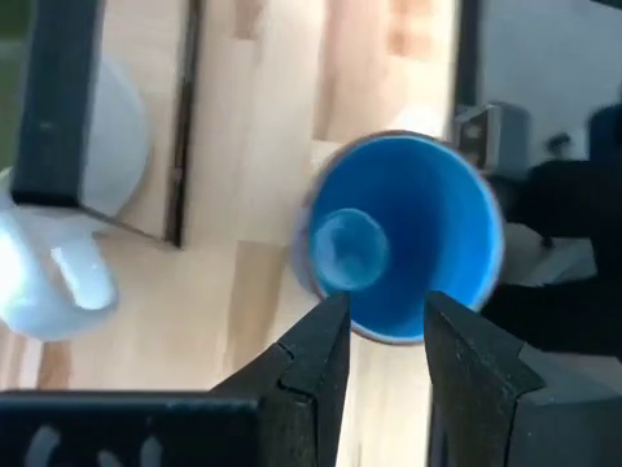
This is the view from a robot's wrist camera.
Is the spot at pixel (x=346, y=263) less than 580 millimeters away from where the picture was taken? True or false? True.
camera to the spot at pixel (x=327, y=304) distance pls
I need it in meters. 0.094 meters.
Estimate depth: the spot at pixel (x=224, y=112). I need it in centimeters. 26.3 centimeters.
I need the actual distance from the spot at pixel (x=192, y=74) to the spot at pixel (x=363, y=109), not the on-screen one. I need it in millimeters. 109 millimeters.
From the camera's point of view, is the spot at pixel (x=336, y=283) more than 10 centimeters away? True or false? True.
